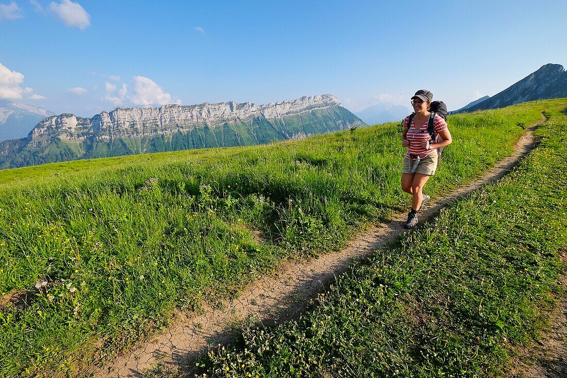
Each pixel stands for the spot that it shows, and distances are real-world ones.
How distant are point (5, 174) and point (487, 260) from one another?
187ft

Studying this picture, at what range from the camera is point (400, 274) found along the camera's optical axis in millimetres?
4043

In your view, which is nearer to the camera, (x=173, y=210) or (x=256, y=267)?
(x=256, y=267)

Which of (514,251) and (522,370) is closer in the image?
(522,370)

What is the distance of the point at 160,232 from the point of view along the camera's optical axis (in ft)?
16.8

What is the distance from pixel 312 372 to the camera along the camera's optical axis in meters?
2.86

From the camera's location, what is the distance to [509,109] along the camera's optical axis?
3156cm

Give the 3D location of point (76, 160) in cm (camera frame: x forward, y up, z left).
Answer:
(4256, 493, 3604)

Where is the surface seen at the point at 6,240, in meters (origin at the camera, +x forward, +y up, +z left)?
(4.66, -0.98, 5.27)

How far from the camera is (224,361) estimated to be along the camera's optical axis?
296 cm

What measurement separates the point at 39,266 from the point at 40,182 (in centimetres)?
920

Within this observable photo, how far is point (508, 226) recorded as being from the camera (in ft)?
17.5

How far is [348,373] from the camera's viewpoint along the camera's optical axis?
111 inches

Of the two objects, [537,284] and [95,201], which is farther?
[95,201]

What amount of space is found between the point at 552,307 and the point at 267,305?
13.5ft

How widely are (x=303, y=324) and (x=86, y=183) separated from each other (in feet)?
27.9

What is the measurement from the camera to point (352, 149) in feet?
36.1

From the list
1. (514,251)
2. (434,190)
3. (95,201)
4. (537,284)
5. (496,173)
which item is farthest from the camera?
(496,173)

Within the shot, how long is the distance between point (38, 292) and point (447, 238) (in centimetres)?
721

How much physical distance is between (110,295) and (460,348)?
16.4ft

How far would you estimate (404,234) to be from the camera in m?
5.34

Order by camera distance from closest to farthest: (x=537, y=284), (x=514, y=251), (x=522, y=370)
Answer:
(x=522, y=370) → (x=537, y=284) → (x=514, y=251)

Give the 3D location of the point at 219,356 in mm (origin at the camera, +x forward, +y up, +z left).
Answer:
(3115, -2124, 816)
